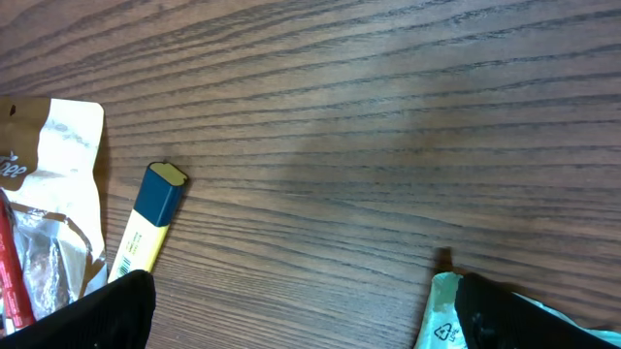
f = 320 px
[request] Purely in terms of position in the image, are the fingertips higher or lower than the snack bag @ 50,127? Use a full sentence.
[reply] The fingertips are lower in the image.
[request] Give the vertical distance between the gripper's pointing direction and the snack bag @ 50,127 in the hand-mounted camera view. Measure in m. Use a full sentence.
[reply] The up/down offset of the snack bag @ 50,127 from the tool axis, in the tool frame, is 0.013 metres up.
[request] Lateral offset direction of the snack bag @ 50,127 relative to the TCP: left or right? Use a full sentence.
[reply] Relative to the end effector, the snack bag @ 50,127 falls on the left.
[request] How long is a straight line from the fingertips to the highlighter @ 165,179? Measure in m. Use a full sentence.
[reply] The straight-line distance between the gripper tips and the highlighter is 0.123 metres.
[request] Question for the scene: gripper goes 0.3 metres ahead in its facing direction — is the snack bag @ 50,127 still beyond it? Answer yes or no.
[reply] no
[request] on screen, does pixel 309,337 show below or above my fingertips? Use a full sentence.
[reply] In the 2D image, pixel 309,337 is below the fingertips.
